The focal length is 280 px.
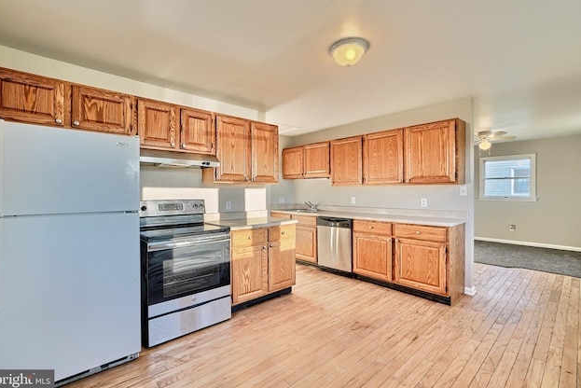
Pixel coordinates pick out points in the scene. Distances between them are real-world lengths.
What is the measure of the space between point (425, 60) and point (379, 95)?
0.94 metres

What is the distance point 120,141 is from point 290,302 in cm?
242

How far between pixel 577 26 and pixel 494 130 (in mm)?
3911

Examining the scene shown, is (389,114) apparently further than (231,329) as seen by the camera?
Yes

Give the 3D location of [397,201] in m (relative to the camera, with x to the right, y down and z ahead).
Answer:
(1.66, 0.12, 4.39)

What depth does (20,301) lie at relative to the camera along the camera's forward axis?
173 centimetres

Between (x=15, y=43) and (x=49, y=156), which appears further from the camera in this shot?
(x=15, y=43)

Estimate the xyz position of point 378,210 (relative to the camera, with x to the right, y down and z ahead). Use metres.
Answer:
(1.43, 0.26, 4.64)

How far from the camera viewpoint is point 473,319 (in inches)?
114

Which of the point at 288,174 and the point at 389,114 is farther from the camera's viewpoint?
the point at 288,174

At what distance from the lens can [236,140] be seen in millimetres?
3387

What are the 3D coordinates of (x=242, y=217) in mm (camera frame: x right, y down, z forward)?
(-637, 316, 3775)

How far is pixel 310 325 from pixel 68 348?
1911 mm

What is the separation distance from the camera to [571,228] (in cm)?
595

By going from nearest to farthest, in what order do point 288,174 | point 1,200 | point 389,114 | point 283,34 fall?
1. point 1,200
2. point 283,34
3. point 389,114
4. point 288,174

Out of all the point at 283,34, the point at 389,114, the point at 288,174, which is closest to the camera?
the point at 283,34

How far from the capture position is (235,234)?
2997 millimetres

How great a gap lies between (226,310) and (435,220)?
2700 mm

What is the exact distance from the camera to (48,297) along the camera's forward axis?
5.95ft

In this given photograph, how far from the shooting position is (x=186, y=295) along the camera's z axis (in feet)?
8.40

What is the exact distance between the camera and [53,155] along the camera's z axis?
1.84 m

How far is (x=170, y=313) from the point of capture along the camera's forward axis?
2461mm

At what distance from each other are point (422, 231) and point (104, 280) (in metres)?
3.24
